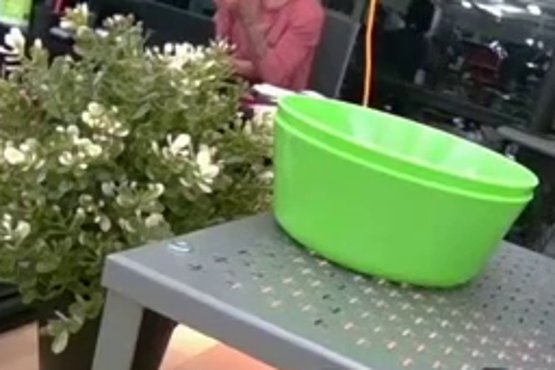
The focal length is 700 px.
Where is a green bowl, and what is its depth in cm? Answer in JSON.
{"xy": [397, 226], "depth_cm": 26.8}
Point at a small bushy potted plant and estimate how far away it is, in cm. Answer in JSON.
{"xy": [107, 156], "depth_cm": 31.4}
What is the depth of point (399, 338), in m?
0.237
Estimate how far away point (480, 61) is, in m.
2.911
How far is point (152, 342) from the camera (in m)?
0.411
